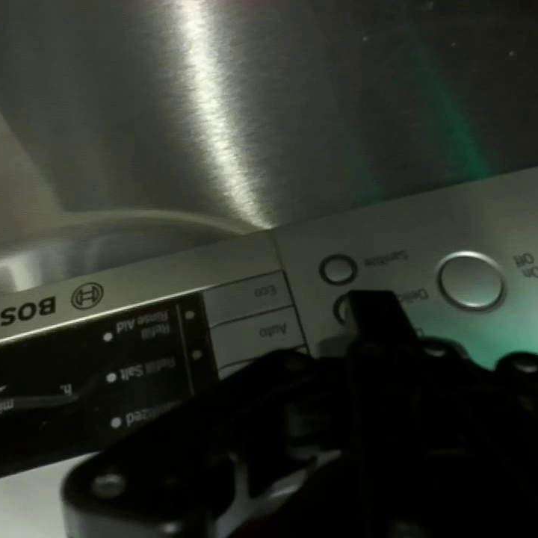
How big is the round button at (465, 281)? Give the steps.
Real size: about 2.2 cm
Opposite edges: (436, 281), (504, 281)
Size in the image = 504 - 436 = 68 px
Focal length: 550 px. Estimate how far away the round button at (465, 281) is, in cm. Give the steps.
Distance from the camera = focal length * real size / size in the image = 550 * 2.2 / 68 = 17.8 cm
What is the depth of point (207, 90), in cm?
29.9
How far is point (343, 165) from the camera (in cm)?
24.5
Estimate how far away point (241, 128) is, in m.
0.273
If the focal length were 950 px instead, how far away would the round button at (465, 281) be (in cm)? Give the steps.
Distance from the camera = focal length * real size / size in the image = 950 * 2.2 / 68 = 30.7 cm
